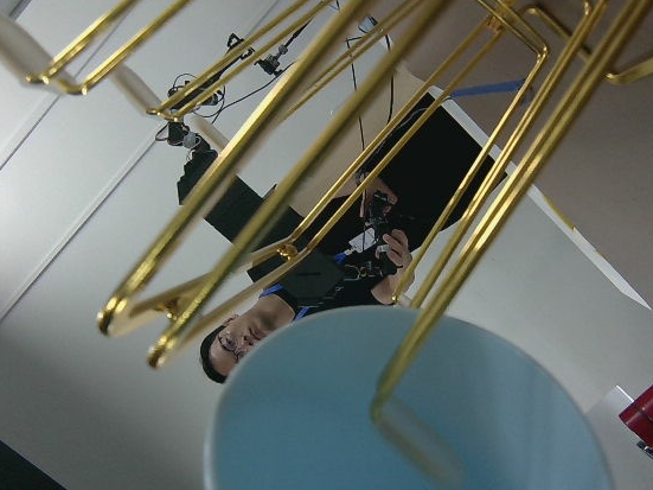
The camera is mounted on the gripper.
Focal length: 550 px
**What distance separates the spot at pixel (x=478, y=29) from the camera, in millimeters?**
338 mm

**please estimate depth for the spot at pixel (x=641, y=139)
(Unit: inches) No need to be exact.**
12 in

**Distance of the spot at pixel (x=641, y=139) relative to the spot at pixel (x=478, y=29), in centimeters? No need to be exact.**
12 cm

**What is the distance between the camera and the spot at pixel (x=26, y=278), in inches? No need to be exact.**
101 in

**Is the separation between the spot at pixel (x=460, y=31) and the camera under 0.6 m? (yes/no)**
yes

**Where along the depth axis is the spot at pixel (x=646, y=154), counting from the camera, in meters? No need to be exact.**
0.31 m

